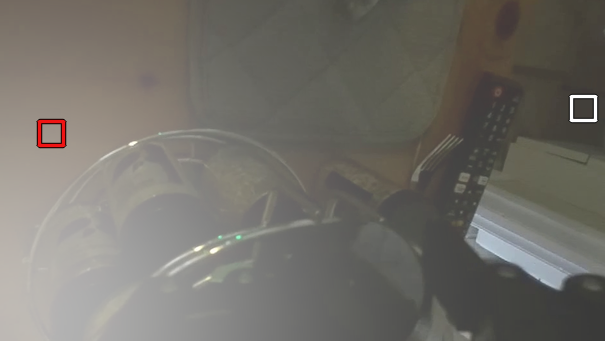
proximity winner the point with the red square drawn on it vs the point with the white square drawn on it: The point with the red square drawn on it.
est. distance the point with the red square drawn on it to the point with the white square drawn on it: 2080 millimeters.
